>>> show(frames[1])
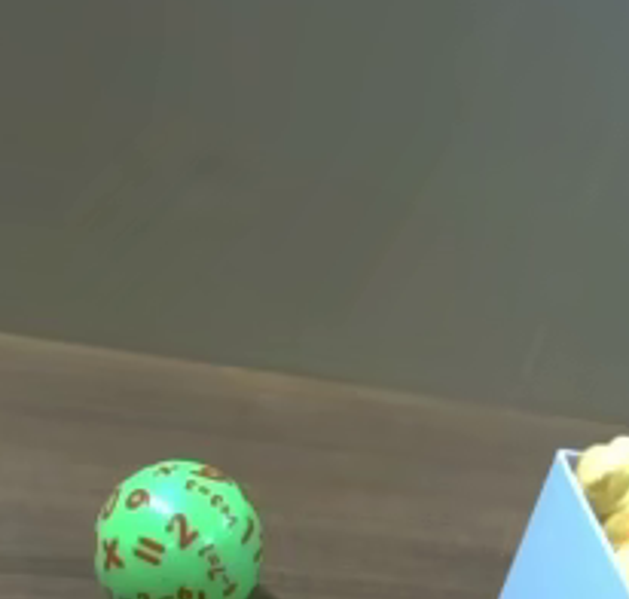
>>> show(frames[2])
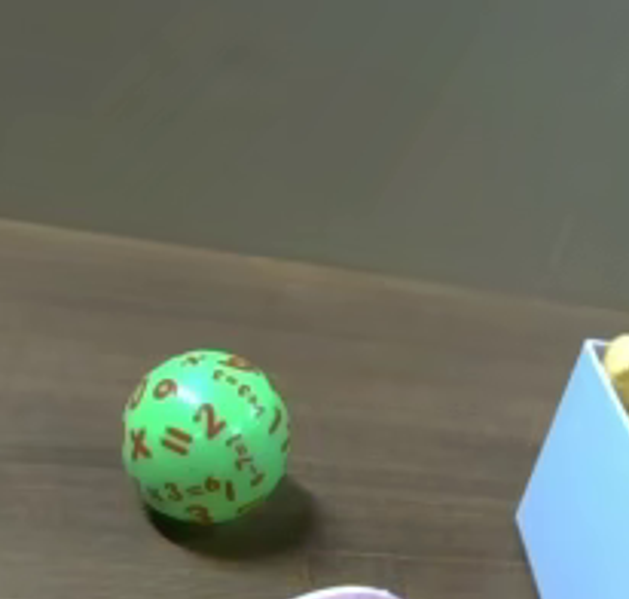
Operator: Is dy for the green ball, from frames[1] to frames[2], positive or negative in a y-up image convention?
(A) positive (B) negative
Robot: (A)
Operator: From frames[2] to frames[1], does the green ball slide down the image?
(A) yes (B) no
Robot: (A)
